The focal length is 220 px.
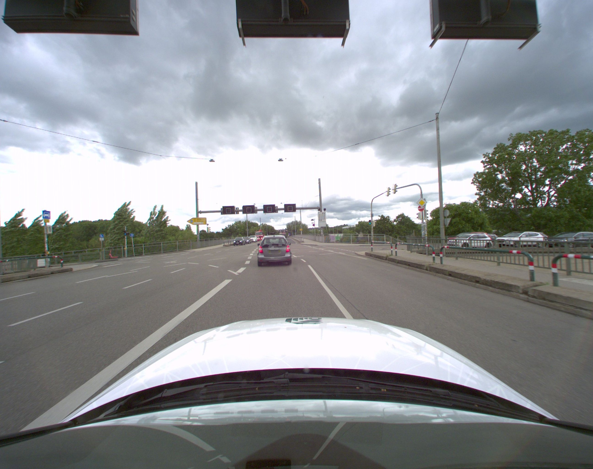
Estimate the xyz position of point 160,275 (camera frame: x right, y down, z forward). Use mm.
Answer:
(-6068, 1827, 9632)

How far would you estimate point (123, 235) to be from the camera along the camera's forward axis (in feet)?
92.4

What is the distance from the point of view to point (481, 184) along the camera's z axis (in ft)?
133

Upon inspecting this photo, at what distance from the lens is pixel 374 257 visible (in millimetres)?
13230

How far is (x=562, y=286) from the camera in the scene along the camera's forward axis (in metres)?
5.43

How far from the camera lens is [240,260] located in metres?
14.3

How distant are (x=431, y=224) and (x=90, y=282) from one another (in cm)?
4403

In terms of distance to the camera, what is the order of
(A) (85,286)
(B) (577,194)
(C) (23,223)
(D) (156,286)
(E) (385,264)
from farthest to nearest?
(B) (577,194)
(C) (23,223)
(E) (385,264)
(A) (85,286)
(D) (156,286)

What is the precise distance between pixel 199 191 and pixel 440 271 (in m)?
34.5

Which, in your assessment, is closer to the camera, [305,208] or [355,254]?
[355,254]

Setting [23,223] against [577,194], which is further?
[577,194]

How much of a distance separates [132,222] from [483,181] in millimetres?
61389

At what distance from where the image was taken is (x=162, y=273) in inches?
410

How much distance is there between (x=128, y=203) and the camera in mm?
34744

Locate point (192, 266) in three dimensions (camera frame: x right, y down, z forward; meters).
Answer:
(-6.07, 1.83, 12.41)

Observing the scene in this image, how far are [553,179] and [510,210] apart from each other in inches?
386

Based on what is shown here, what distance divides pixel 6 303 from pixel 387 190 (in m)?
27.1

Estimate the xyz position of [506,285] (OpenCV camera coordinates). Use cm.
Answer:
(500, 126, 539)

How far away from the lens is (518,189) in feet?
126

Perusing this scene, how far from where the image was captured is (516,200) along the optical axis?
127ft

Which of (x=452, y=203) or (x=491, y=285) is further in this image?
(x=452, y=203)

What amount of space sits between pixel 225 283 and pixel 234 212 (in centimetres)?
2860

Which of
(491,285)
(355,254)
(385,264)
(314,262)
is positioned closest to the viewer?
(491,285)
